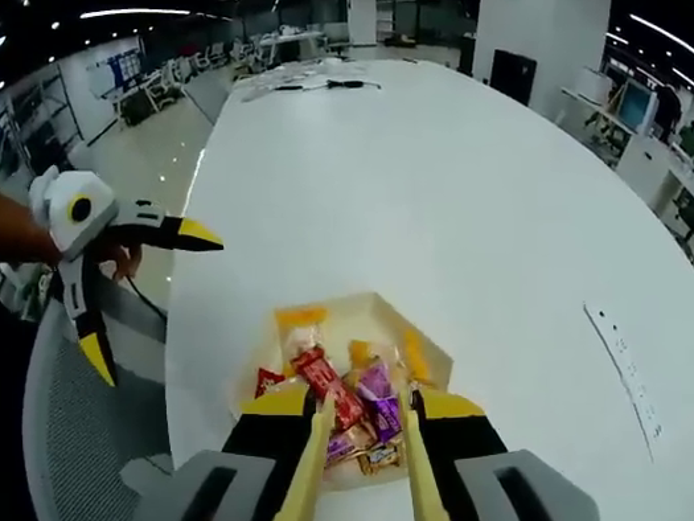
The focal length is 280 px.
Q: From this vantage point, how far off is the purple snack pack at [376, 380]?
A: 24.1 centimeters
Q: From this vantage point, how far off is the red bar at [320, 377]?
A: 24.6 centimeters
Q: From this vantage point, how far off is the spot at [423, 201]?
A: 44.8 centimeters
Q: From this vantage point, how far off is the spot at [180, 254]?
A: 40.5 centimeters
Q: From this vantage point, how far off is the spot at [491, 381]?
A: 25.6 centimeters
